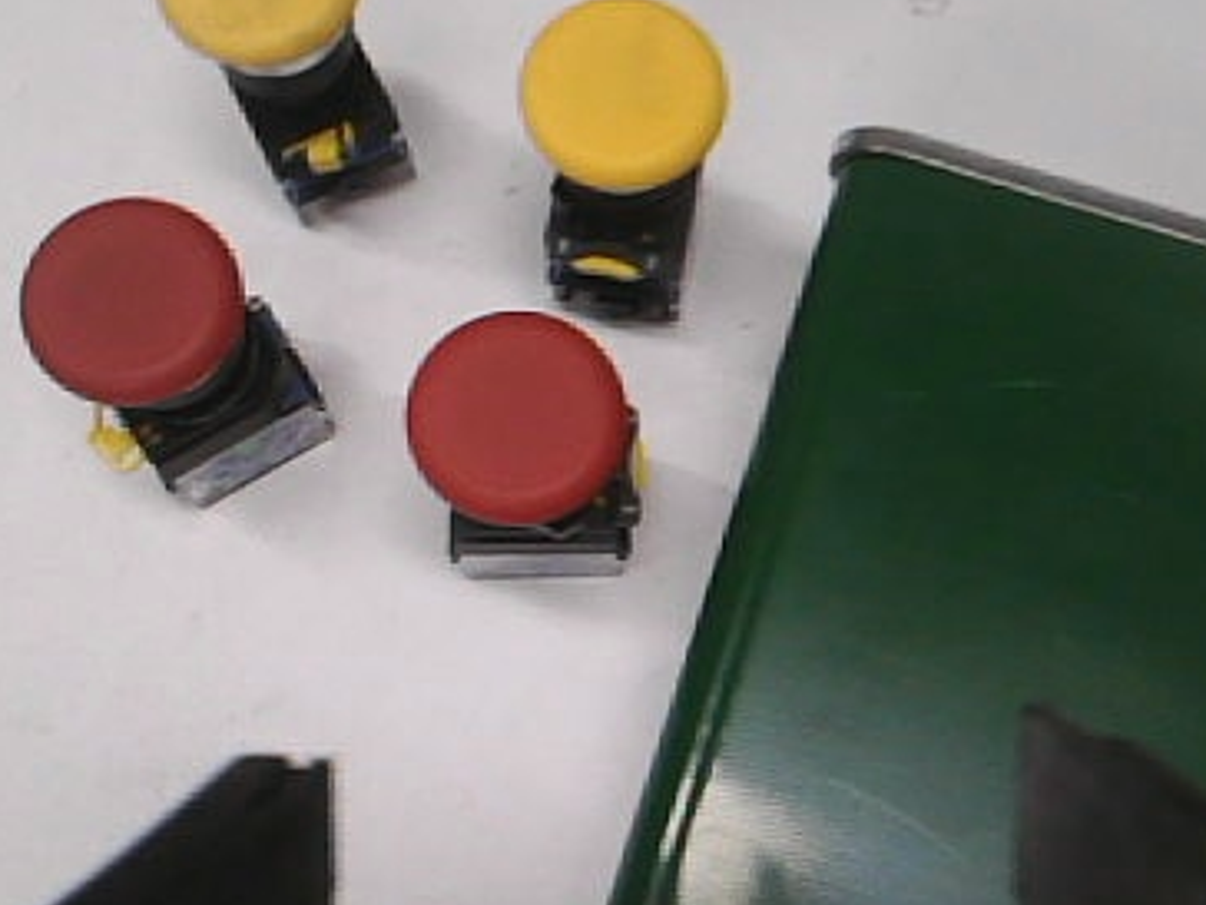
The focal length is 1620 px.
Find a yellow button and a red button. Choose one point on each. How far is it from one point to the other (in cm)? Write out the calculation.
Yellow button: at (621, 77), depth: about 30.0 cm
Red button: at (134, 283), depth: about 28.7 cm
Offset across the image: about 9.4 cm
Depth offset = 30.0 - 28.7 = 1.3 cm
Total distance = sqrt(offset across the image^2 + depth offset^2) = sqrt(9.4^2 + 1.3^2) = 9.5 cm
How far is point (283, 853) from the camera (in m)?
0.10
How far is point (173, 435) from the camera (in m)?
0.32
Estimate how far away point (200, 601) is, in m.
0.35
